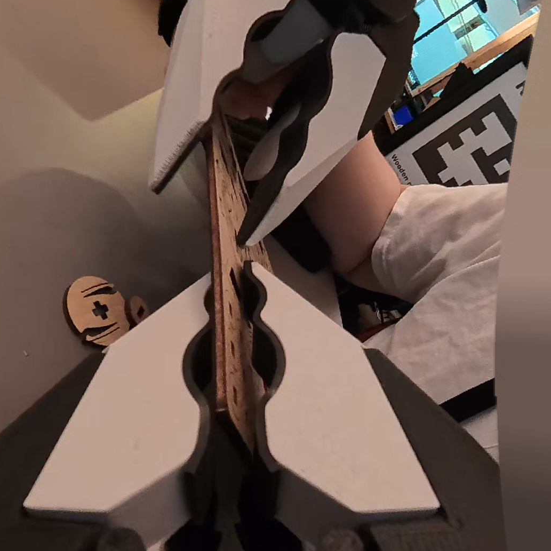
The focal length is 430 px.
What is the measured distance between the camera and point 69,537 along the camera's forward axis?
2.21 inches

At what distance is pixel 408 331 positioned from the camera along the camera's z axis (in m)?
0.343

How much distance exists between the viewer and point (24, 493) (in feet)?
0.201

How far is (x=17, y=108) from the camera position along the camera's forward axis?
183mm

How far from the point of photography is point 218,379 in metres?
0.099

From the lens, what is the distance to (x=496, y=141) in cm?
74.9

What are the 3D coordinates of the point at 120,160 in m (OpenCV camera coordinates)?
(-0.084, -0.061, 0.231)

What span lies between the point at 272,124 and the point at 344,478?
6.85 inches

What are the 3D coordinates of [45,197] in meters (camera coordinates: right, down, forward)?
(-0.097, -0.032, 0.176)

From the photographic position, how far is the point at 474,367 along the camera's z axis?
30.2cm

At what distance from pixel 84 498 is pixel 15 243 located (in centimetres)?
12.4

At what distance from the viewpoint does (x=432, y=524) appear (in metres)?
0.062

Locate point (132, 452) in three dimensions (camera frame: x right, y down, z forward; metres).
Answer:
(-0.024, 0.030, 0.069)

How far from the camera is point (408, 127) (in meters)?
0.807
